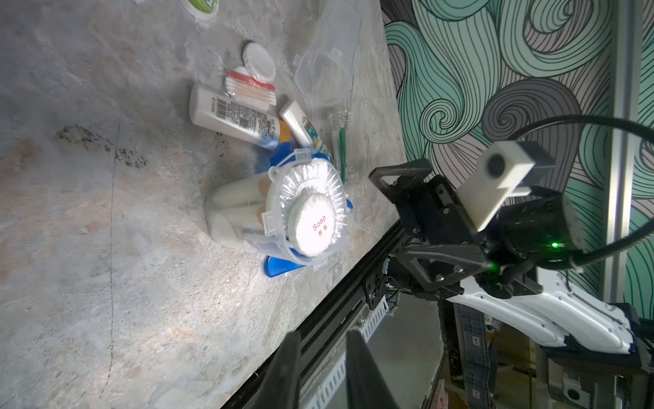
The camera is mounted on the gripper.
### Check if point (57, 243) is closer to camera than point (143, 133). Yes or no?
yes

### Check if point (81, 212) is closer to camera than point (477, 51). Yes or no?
yes

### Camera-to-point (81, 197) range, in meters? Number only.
0.183

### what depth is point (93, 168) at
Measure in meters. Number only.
0.188

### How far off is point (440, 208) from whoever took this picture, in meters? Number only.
0.275

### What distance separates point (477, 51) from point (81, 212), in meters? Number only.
0.766

